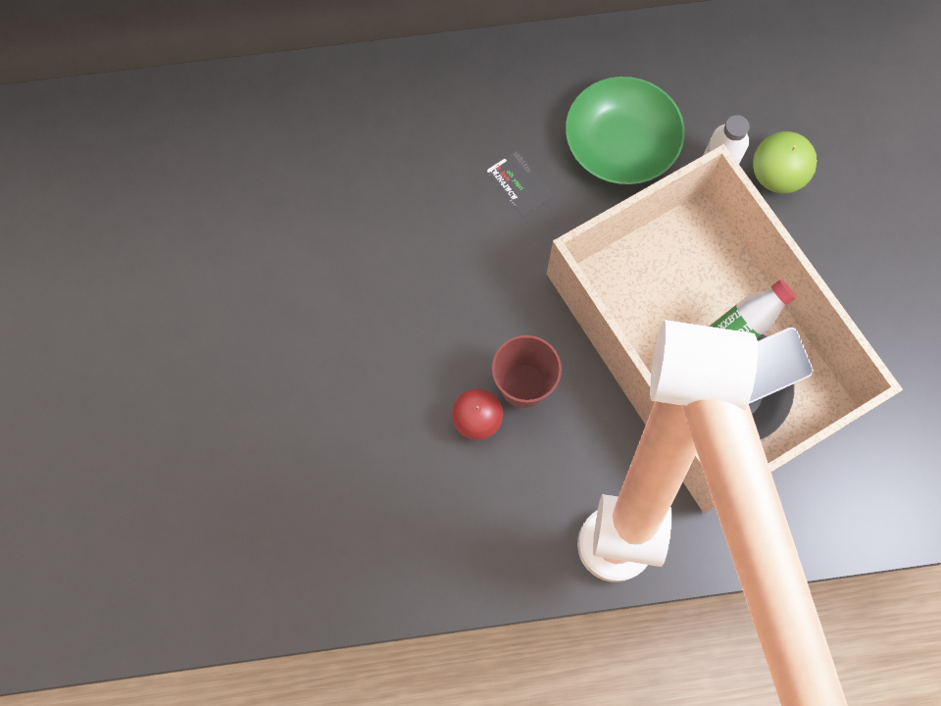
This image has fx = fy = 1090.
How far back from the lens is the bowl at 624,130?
1.54m
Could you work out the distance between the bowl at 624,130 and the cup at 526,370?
0.38m
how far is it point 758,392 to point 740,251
0.21m
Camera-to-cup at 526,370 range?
1.44m
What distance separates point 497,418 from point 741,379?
0.52m
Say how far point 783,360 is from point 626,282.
0.23m
